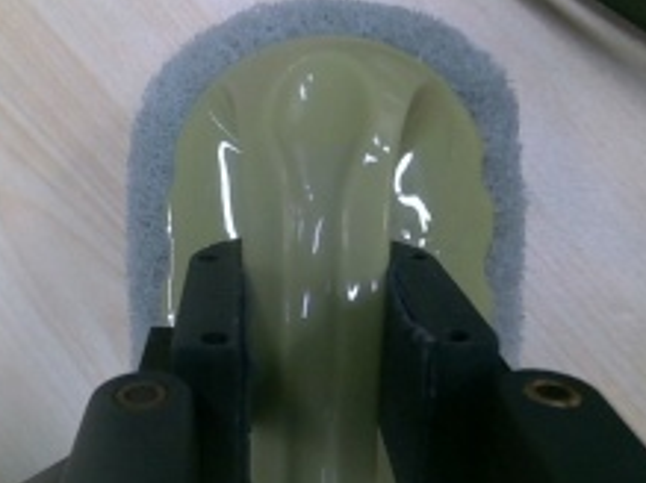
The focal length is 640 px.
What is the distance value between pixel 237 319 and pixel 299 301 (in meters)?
0.015

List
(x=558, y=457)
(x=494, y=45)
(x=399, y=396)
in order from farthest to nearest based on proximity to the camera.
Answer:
1. (x=494, y=45)
2. (x=399, y=396)
3. (x=558, y=457)

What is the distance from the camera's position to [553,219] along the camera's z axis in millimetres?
153

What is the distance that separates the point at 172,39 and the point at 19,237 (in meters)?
0.062

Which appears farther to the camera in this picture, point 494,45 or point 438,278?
point 494,45

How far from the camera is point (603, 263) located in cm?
15.4

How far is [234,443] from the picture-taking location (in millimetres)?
77

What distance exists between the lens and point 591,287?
0.507 ft

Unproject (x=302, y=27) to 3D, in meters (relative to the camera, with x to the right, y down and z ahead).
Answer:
(-0.005, -0.049, 0.149)

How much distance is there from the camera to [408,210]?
0.394ft

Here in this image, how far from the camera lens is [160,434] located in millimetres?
63

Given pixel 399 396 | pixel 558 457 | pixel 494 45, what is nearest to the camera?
pixel 558 457

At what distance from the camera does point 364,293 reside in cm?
9.4

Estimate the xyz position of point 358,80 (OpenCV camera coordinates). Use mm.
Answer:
(5, -24, 98)

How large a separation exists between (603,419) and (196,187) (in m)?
0.075

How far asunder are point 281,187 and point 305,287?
0.015 meters

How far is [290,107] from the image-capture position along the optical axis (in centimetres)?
9.7

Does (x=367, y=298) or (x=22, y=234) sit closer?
(x=367, y=298)

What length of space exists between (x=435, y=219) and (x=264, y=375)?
1.88 inches

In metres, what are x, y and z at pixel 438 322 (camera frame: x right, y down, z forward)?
(0.014, 0.010, 0.082)

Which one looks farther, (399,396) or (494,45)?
(494,45)

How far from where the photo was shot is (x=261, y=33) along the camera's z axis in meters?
0.148

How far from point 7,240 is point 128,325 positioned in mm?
37
